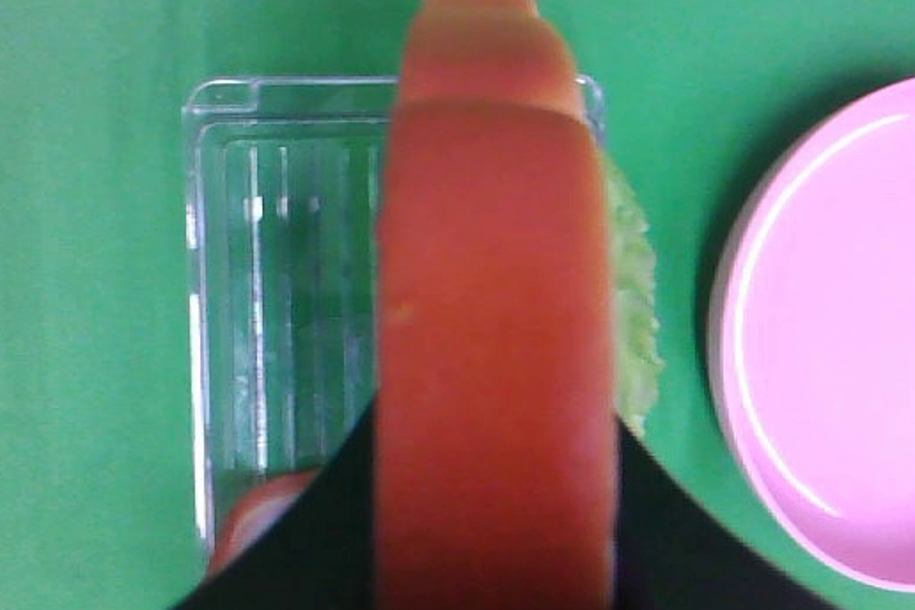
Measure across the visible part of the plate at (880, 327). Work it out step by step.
True size ~ 19.6 cm
Edges: (880, 91), (880, 586)
Apparent size = 586 - 91 = 495 px
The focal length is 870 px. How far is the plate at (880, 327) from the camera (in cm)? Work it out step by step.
Depth = focal length * true size / apparent size = 870 * 19.6 / 495 = 34.4 cm
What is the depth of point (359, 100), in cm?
32.1
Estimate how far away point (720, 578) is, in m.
0.07
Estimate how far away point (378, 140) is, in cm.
32.4
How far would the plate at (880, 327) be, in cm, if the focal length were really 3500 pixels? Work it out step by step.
Depth = focal length * true size / apparent size = 3500 * 19.6 / 495 = 138.6 cm
